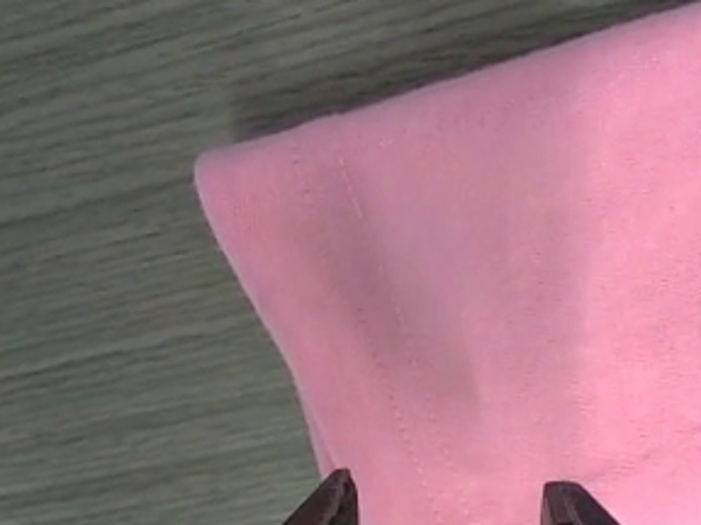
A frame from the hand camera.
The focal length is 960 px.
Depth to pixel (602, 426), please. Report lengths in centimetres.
~17.5 centimetres

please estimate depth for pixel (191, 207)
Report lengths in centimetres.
~17.6 centimetres

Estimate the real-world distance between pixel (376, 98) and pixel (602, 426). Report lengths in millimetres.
~73 millimetres

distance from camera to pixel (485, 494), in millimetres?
~182 millimetres

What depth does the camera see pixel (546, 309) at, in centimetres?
~17.0 centimetres

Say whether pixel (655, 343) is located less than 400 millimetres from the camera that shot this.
yes

